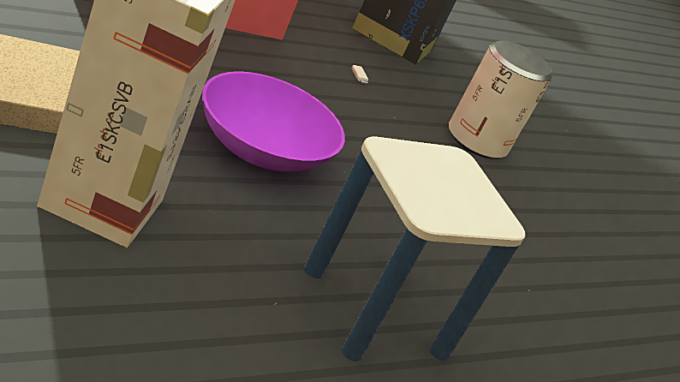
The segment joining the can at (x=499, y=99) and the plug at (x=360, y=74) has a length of seventeen centimetres.
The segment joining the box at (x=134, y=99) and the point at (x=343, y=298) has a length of twenty-three centimetres.
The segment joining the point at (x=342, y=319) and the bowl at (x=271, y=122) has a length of twenty-six centimetres.
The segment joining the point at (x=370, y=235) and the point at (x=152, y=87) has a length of twenty-eight centimetres.
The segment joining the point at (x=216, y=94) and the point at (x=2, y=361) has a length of thirty-seven centimetres.
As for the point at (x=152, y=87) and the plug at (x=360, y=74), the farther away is the plug at (x=360, y=74).
